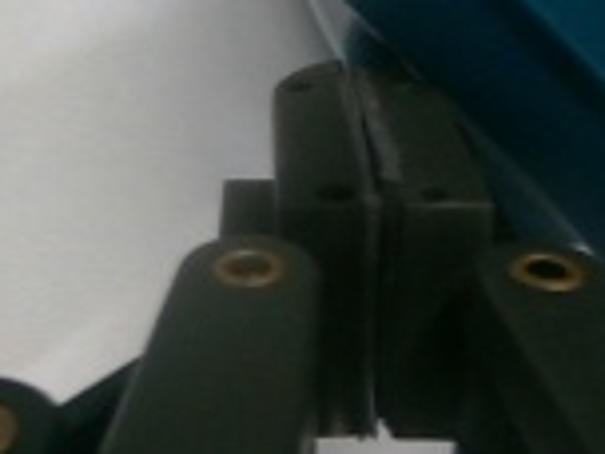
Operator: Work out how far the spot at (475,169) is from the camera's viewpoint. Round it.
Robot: 3 inches from the camera.
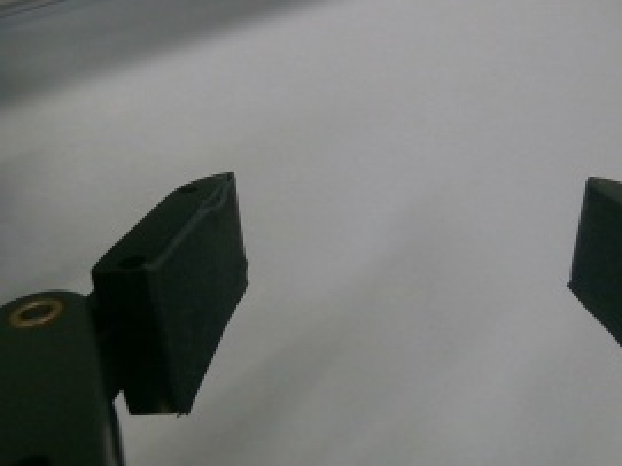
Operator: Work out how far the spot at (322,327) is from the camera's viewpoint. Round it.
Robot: 6 inches from the camera.
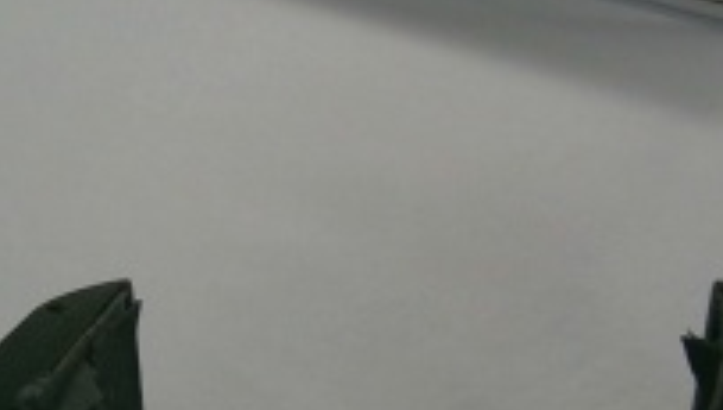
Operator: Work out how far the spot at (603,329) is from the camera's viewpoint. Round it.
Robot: 7 inches from the camera.
